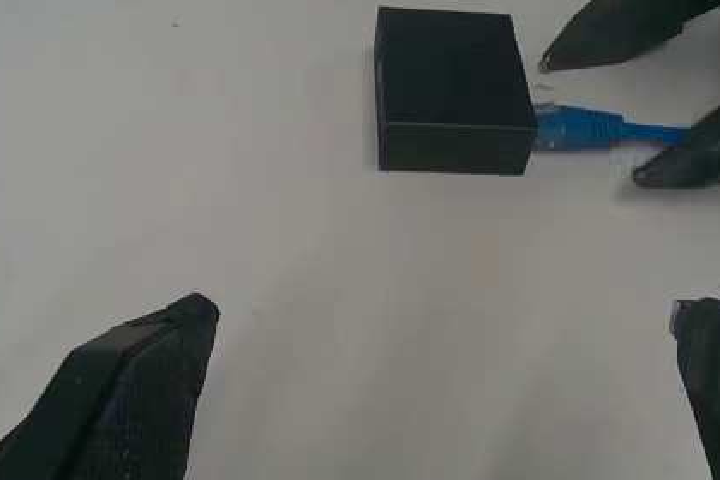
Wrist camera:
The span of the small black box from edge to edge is 4cm.
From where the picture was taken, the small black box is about 19cm away.
